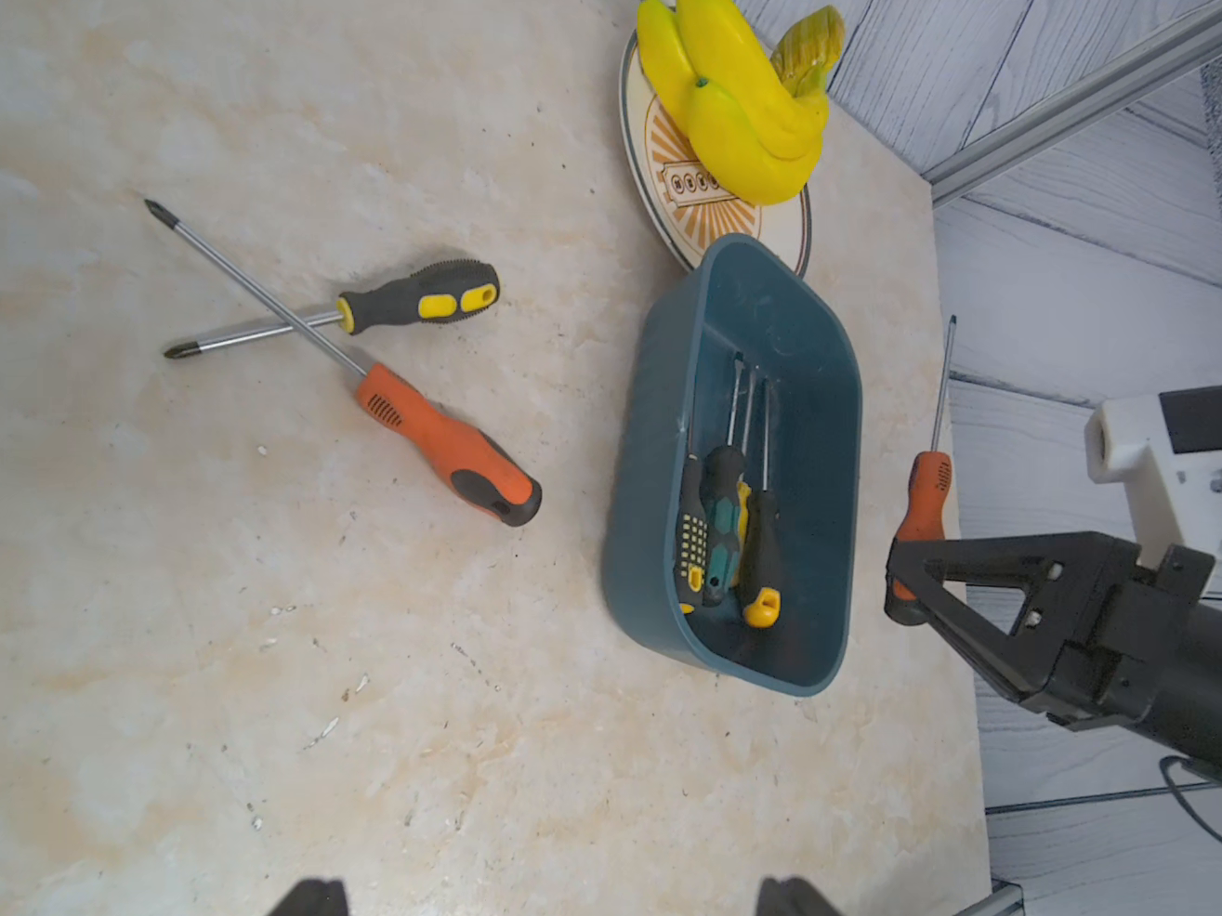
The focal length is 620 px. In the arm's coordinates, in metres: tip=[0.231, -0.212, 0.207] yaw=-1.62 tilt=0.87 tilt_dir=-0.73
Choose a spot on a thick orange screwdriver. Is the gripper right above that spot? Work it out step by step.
Thick orange screwdriver: pixel (931, 472)
Going straight down, the gripper lands at: (243, 744)
Error right in the picture ≈ 0.276 m
Error up in the picture ≈ 0.115 m
Picture right, in the arm's axes = (cos(yaw), sin(yaw)) = (cos(-1.62), sin(-1.62)) = (-0.049, -0.999)
Picture up, in the arm's axes = (-sin(yaw), cos(yaw)) = (0.999, -0.049)
Move = error right × picture right + error up × picture up = 0.276 × (-0.049, -0.999) + 0.115 × (0.999, -0.049) = (0.101, -0.281) m
Goal = tip + move = (0.231, -0.212) + (0.101, -0.281) = (0.332, -0.493) m
Distance to move = √(0.101² + (-0.281)²) = 0.299 m
Lined up (within 0.02 m)? 0.299 ≥ 0.02, so no
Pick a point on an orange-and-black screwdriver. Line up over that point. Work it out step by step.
Orange-and-black screwdriver: pixel (466, 456)
Going straight down, the gripper lands at: (243, 744)
Error right in the picture ≈ 0.082 m
Error up in the picture ≈ 0.117 m
Picture right, in the arm's axes = (cos(yaw), sin(yaw)) = (cos(-1.62), sin(-1.62)) = (-0.049, -0.999)
Picture up, in the arm's axes = (-sin(yaw), cos(yaw)) = (0.999, -0.049)
Move = error right × picture right + error up × picture up = 0.082 × (-0.049, -0.999) + 0.117 × (0.999, -0.049) = (0.113, -0.088) m
Goal = tip + move = (0.231, -0.212) + (0.113, -0.088) = (0.344, -0.300) m
Distance to move = √(0.113² + (-0.088)²) = 0.143 m
Lined up before moving (within 0.02 m)? 0.143 ≥ 0.02, so no
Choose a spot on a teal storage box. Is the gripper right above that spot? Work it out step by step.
Teal storage box: pixel (745, 309)
Going straight down, the gripper lands at: (243, 744)
Error right in the picture ≈ 0.289 m
Error up in the picture ≈ 0.246 m
Picture right, in the arm's axes = (cos(yaw), sin(yaw)) = (cos(-1.62), sin(-1.62)) = (-0.049, -0.999)
Picture up, in the arm's axes = (-sin(yaw), cos(yaw)) = (0.999, -0.049)
Move = error right × picture right + error up × picture up = 0.289 × (-0.049, -0.999) + 0.246 × (0.999, -0.049) = (0.232, -0.301) m
Goal = tip + move = (0.231, -0.212) + (0.232, -0.301) = (0.463, -0.513) m
Distance to move = √(0.232² + (-0.301)²) = 0.380 m
Lined up (within 0.02 m)? 0.380 ≥ 0.02, so no
